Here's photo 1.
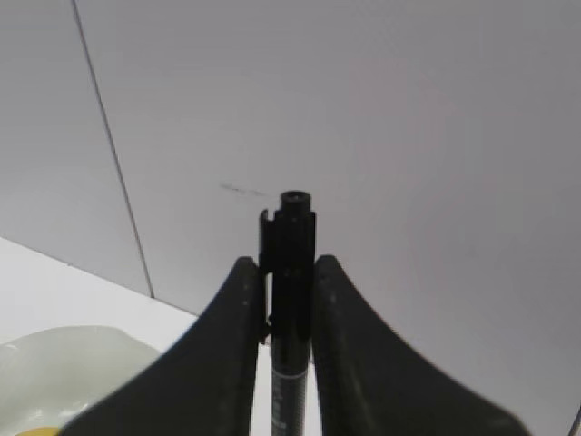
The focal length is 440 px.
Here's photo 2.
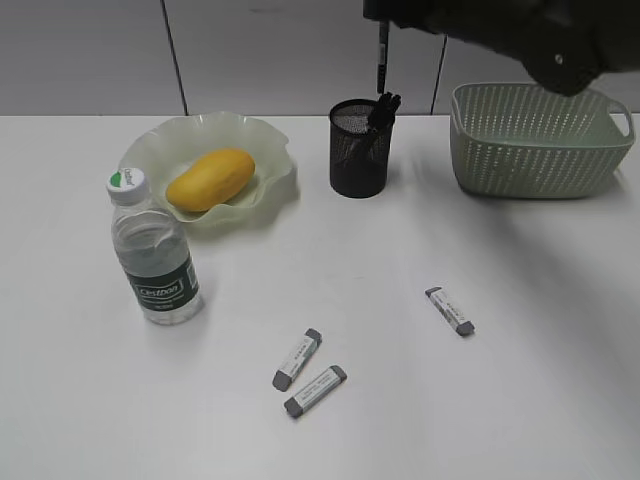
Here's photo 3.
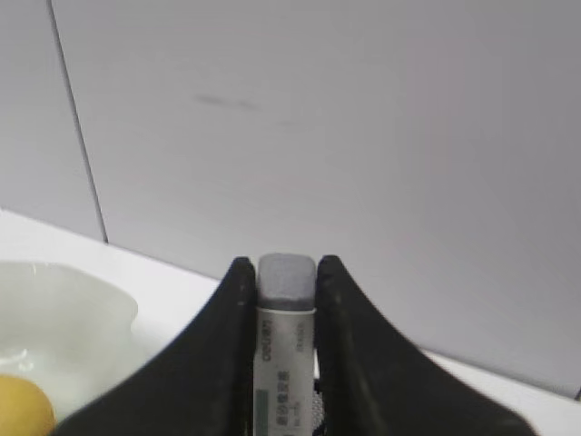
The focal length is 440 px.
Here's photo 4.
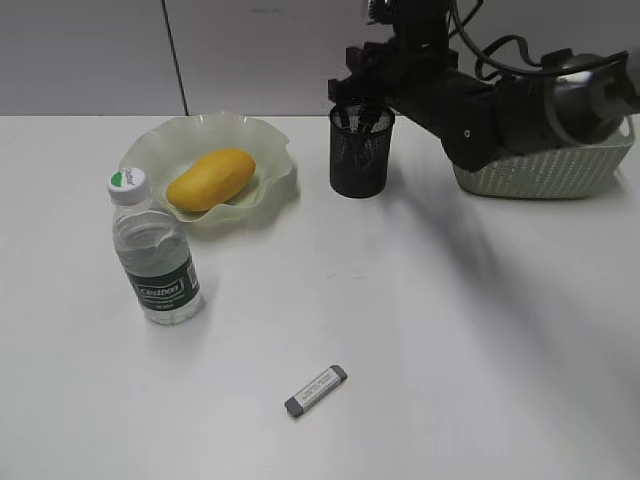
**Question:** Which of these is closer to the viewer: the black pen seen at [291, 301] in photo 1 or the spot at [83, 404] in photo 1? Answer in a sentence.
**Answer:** Pretty sure it's the black pen seen at [291, 301] in photo 1.

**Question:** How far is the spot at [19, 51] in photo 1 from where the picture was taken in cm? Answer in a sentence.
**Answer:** Its depth is about 40.1 cm.

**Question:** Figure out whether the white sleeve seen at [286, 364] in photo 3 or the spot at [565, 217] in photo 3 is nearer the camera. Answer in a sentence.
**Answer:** It's the white sleeve seen at [286, 364] in photo 3.

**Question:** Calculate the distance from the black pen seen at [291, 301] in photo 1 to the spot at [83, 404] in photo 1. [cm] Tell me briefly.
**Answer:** Around 32.8 cm, point to point.

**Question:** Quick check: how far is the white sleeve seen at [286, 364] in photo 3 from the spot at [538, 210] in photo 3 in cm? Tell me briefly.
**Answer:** About 19.4 cm apart.

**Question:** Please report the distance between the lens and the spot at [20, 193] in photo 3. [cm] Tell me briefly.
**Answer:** Depth: 43.5 cm.

